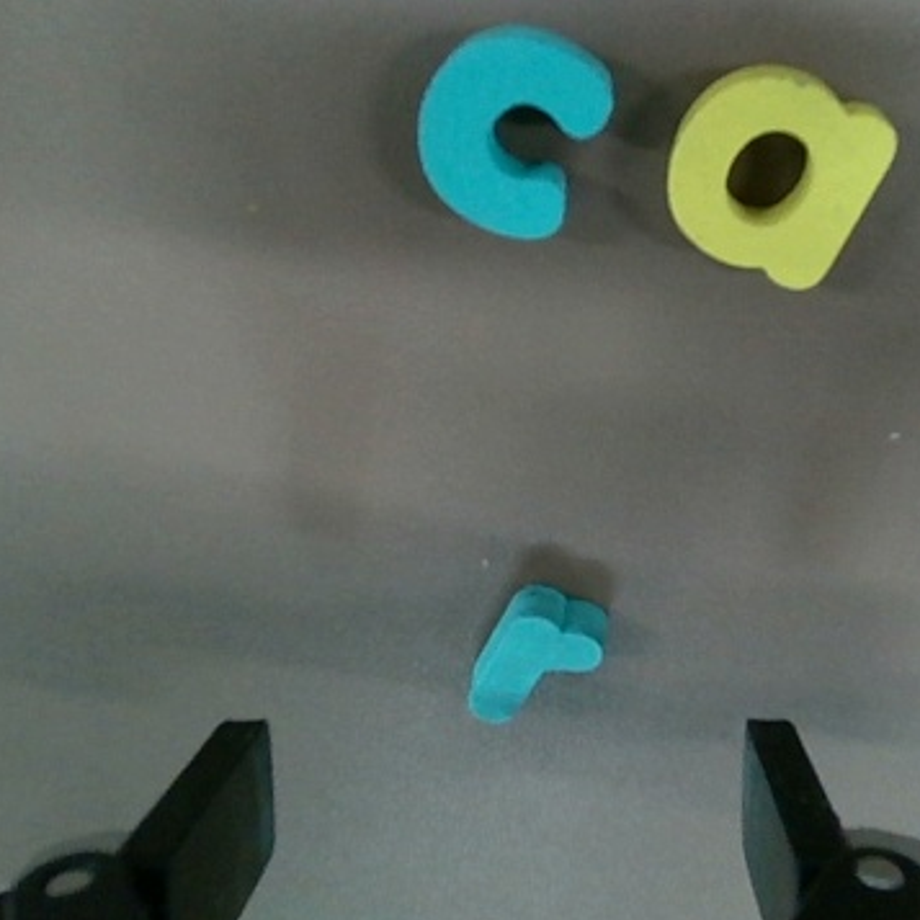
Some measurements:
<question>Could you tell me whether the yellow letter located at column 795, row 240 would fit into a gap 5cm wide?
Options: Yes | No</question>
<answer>Yes</answer>
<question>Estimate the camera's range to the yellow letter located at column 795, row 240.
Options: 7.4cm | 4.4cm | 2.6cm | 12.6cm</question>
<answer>12.6cm</answer>
